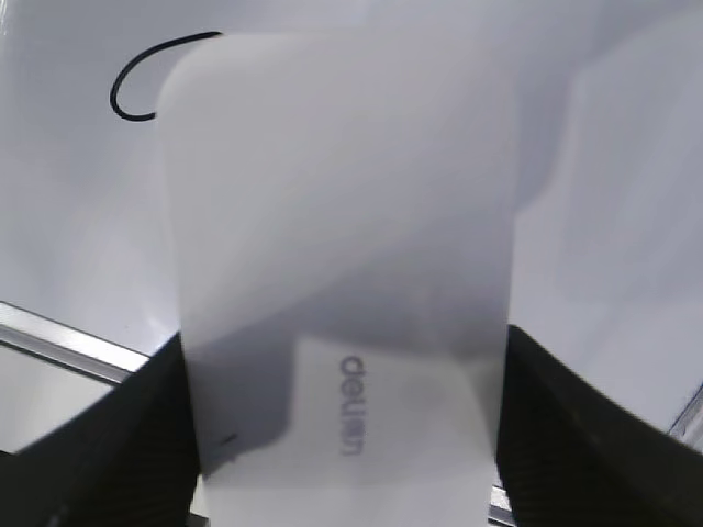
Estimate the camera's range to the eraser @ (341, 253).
Roughly 9.1 centimetres.
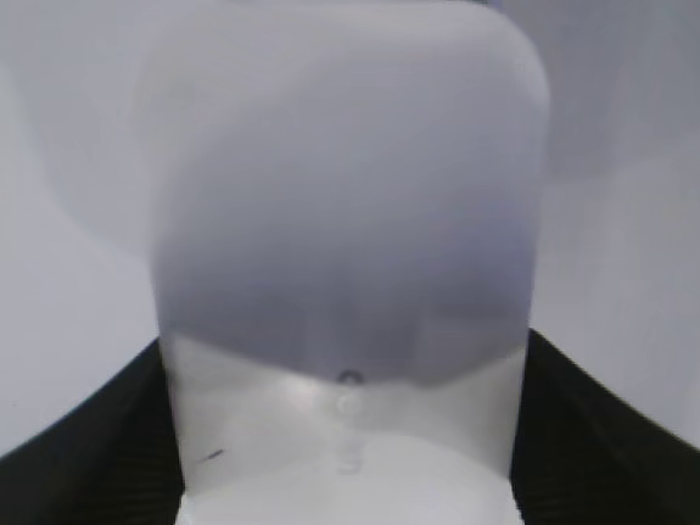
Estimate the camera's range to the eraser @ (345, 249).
Roughly 9.2 centimetres.
